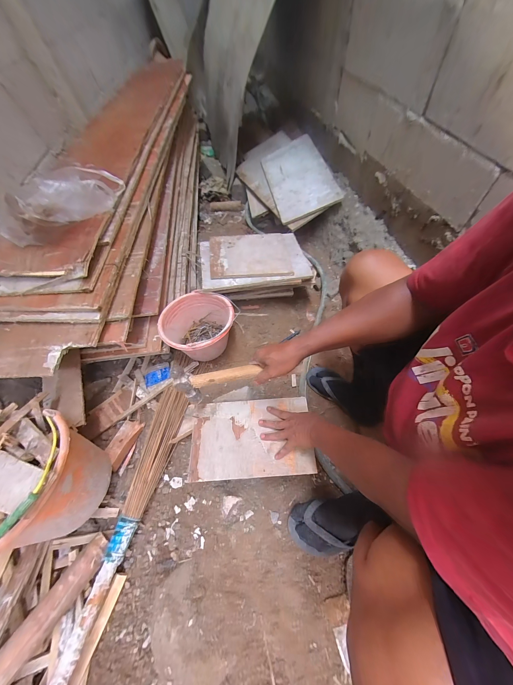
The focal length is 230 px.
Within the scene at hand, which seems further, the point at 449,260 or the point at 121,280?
the point at 121,280

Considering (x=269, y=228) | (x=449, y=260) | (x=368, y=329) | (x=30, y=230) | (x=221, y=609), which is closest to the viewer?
(x=449, y=260)

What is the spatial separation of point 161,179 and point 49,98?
0.55 m

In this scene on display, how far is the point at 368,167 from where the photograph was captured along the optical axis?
97.9 centimetres

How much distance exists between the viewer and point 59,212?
608 mm

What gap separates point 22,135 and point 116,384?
975 millimetres

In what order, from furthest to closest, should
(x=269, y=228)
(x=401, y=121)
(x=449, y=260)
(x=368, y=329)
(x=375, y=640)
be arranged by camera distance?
(x=269, y=228), (x=401, y=121), (x=368, y=329), (x=449, y=260), (x=375, y=640)

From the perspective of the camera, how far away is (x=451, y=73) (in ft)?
1.94

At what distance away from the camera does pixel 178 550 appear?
1.925ft

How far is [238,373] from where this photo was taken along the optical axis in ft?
1.60

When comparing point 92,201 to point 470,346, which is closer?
point 470,346

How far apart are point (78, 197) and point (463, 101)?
1.02 m

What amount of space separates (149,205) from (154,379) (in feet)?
2.29

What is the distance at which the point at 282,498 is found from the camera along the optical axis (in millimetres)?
626

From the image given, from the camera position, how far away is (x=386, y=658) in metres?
0.18

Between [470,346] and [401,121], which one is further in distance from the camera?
[401,121]

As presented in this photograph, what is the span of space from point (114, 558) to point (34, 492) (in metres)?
0.28

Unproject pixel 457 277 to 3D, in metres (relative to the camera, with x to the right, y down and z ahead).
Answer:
(0.257, -0.083, 0.288)

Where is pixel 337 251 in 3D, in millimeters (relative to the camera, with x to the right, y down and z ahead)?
(407, -459, 1140)

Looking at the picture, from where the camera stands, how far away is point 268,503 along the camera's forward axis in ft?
2.02

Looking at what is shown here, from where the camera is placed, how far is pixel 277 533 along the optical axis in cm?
58.3

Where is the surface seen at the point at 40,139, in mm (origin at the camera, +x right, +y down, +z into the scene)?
(-877, -824, 916)

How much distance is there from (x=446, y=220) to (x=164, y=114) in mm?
1445
